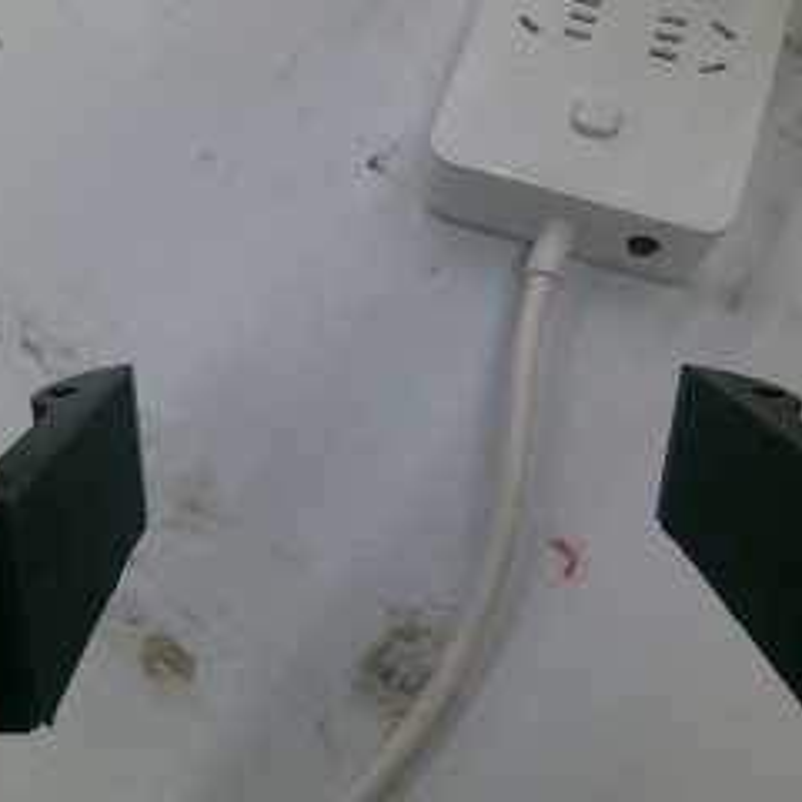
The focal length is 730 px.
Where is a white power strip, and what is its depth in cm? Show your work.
Position in the image: (606, 95)
Edges: (455, 72), (753, 146)
Span in the image = √((753 - 455)² + (146 - 72)²) = 307 px
Physical span ≈ 8.5 cm
Distance from the camera = focal length × physical span / span in the image = 730 × 8.5 / 307 = 20.2 cm
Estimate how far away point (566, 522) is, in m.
0.20
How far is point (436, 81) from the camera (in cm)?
24.8
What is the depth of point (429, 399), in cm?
21.5
